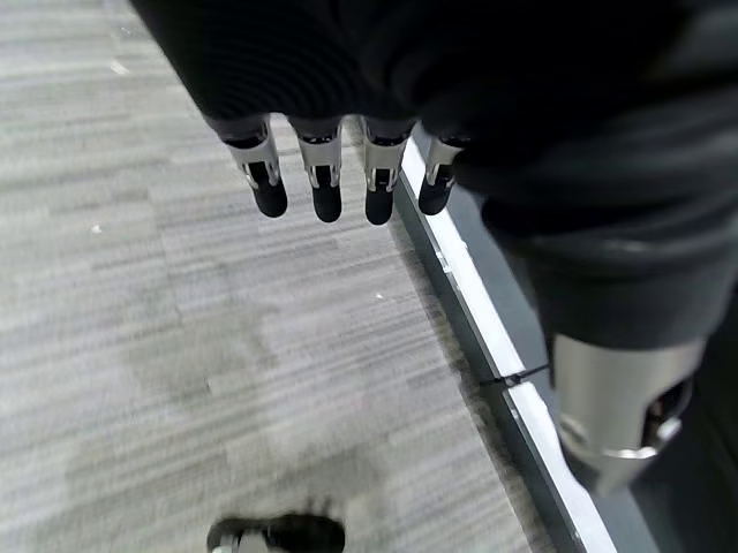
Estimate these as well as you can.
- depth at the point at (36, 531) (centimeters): 45
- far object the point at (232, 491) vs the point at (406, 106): point at (232, 491)
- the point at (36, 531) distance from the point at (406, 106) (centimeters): 66
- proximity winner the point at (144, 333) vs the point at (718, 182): point at (718, 182)
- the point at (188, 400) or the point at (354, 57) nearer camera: point at (354, 57)
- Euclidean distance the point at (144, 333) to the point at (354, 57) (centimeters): 62
